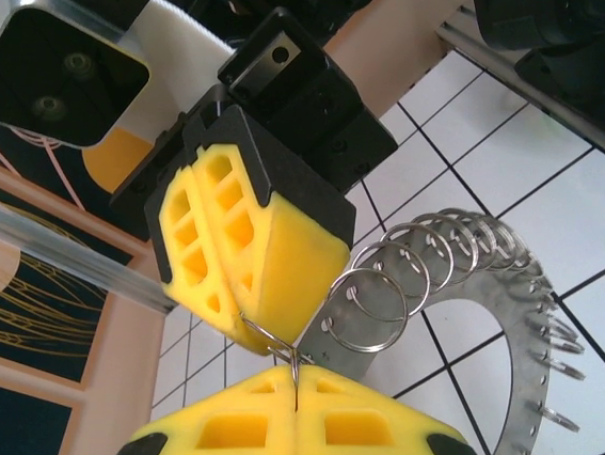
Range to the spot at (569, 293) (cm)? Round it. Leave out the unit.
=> 31
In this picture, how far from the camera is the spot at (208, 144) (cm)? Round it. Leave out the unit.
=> 14
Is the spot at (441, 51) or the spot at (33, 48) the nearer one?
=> spot at (33, 48)
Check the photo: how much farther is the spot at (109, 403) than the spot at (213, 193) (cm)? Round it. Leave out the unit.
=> 56
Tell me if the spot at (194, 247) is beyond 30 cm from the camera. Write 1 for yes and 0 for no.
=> 0
